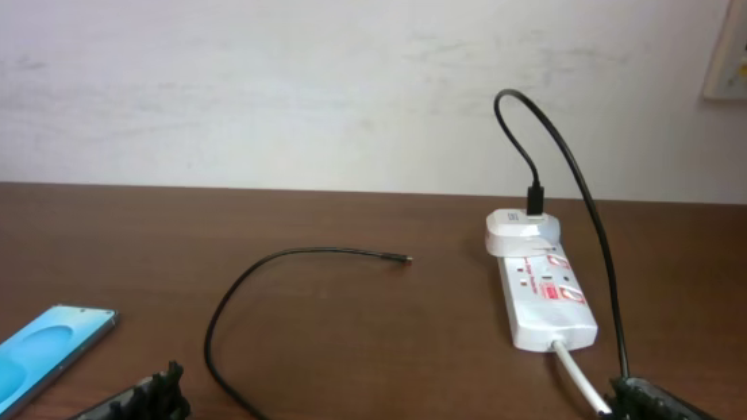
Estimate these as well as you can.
Question: How far must the jaws travel forward to reach the level of the phone?
Answer: 0.181 m ahead.

Question: I need to line up with the phone. How far sideways?
Answer: Looks like 0.279 m to the left.

